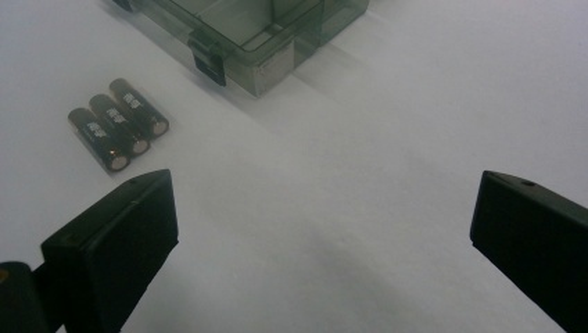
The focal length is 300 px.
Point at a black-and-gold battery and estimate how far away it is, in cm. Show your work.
Location: (154, 124)
Opposite edges: (130, 115), (146, 99)
Size in the image = √((146 − 130)² + (115 − 99)²) = 23 px
Actual size ≈ 1.4 cm
Distance from the camera = focal length × actual size / size in the image = 300 × 1.4 / 23 = 18.3 cm
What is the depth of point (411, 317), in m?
0.145
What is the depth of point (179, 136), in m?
0.193
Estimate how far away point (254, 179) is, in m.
0.178
